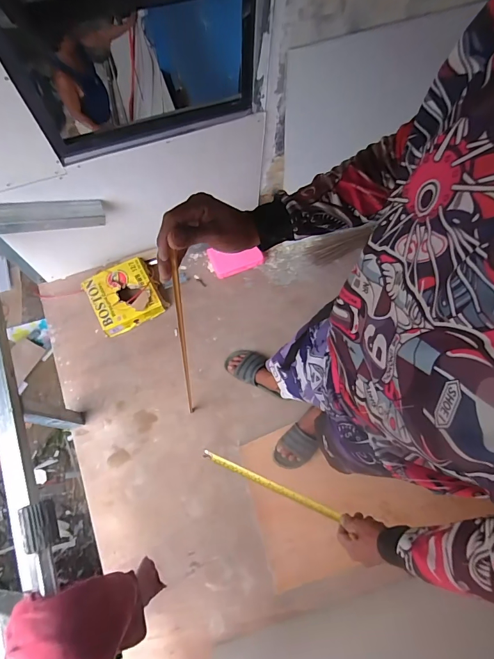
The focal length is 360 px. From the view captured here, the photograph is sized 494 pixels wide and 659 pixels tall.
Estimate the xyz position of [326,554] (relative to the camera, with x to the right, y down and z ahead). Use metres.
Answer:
(0.267, 0.761, 1.232)

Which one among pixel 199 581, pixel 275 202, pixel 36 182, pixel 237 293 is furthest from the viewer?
pixel 237 293

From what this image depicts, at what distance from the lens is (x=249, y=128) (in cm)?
128.4

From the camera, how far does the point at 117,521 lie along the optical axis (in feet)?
4.192

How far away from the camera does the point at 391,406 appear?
365 mm

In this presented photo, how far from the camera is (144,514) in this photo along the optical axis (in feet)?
4.235

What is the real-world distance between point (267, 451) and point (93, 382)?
2.354 feet

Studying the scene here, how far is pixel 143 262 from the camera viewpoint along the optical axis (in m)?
1.532

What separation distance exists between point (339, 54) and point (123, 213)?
92.6cm

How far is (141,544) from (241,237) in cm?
123.6

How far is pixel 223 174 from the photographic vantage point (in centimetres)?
145.2

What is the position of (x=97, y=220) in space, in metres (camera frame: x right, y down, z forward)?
(-0.506, -0.369, 1.233)

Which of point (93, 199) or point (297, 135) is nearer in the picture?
point (93, 199)

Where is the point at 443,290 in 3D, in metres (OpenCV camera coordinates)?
(0.144, -0.028, 0.266)

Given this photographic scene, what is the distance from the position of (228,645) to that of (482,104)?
146.5 centimetres

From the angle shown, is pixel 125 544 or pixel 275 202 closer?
pixel 275 202

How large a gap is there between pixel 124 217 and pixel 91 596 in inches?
45.92

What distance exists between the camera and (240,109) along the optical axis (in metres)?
1.199

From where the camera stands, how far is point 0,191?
3.493 feet

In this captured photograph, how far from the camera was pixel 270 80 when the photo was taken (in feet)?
3.818

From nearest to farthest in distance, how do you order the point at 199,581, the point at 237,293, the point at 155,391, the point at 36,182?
the point at 36,182 → the point at 199,581 → the point at 155,391 → the point at 237,293

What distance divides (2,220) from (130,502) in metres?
1.016

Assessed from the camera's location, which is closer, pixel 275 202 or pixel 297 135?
pixel 275 202
